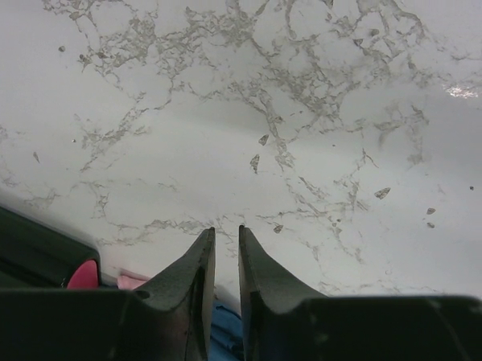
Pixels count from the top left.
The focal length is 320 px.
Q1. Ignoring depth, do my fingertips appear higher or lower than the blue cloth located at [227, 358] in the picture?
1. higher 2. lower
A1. 1

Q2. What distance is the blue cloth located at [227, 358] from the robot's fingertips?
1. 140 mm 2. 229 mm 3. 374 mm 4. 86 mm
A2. 2

